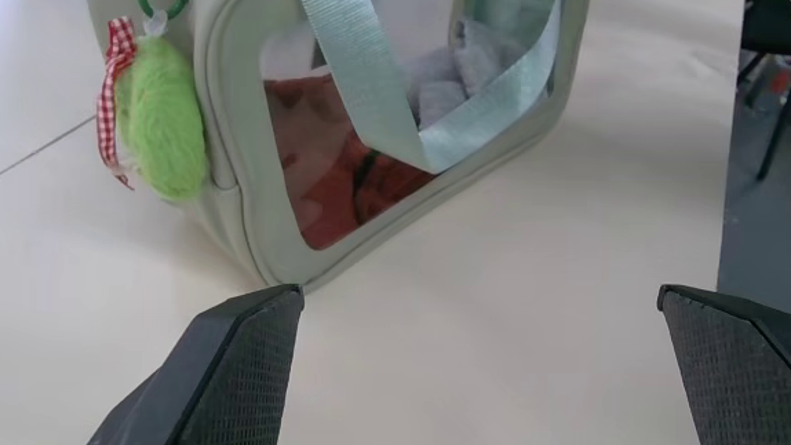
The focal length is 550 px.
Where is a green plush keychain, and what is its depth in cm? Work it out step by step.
Location: (149, 94)
Endpoints: (104, 82), (192, 74)
Apparent size = √((192 - 104)² + (82 - 74)²) = 88 px
Actual size ≈ 2.9 cm
Distance = focal length × actual size / apparent size = 550 × 2.9 / 88 = 18.1 cm
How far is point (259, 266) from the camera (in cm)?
23.0
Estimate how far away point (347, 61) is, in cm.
19.1
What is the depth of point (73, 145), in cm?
31.1
